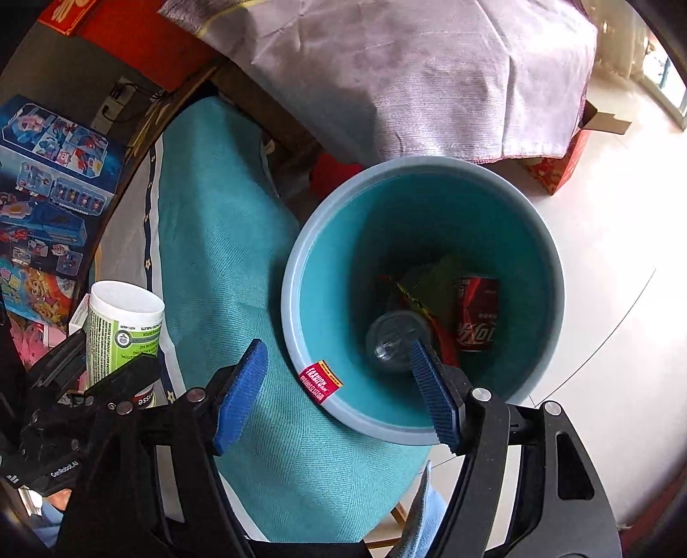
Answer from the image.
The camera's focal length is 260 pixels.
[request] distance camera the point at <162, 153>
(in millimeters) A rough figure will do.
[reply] 373
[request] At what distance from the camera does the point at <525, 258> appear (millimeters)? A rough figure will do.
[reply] 193
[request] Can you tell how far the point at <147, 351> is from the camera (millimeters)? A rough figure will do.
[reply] 113
